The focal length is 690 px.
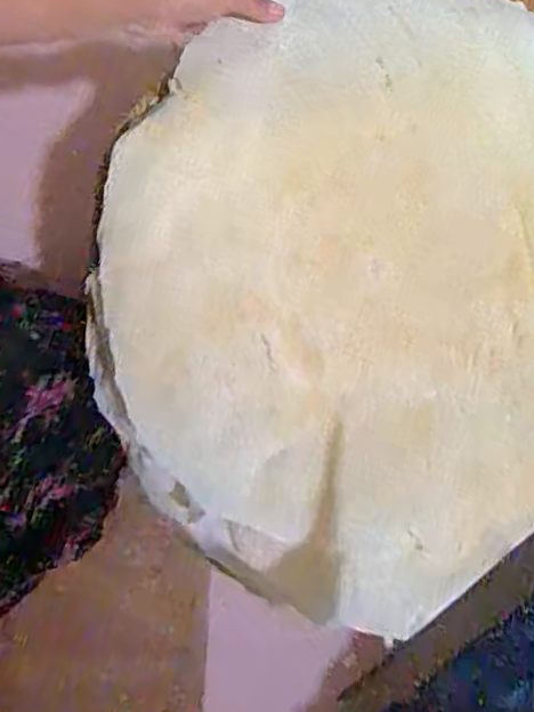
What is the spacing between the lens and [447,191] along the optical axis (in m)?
0.592

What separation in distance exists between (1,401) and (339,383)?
1.163 ft

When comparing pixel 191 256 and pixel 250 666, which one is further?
pixel 250 666

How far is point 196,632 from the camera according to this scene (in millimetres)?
1152

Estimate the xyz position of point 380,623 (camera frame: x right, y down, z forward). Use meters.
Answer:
(0.096, 0.212, 0.613)

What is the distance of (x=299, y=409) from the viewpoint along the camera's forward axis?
619mm

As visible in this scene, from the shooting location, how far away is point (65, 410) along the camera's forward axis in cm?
86.8

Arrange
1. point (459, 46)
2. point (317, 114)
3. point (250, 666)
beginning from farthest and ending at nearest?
point (250, 666)
point (317, 114)
point (459, 46)

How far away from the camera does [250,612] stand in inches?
56.87

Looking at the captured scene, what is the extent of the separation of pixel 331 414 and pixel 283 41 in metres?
0.332

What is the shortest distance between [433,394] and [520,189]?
19.4 centimetres

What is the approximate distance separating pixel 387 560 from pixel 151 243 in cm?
33.3

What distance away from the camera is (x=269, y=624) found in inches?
56.92

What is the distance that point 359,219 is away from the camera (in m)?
0.617

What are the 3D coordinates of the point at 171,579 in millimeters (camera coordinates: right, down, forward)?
(-142, 340, 1220)

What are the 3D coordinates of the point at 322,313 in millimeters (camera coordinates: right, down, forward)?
(50, -39, 624)

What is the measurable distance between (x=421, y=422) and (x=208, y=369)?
189 millimetres

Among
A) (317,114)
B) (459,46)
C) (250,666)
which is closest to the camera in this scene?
(459,46)

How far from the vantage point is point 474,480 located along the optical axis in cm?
59.9

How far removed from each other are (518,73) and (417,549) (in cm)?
40.6

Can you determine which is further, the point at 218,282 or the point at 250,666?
the point at 250,666

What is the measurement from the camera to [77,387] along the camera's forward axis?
88.0 cm
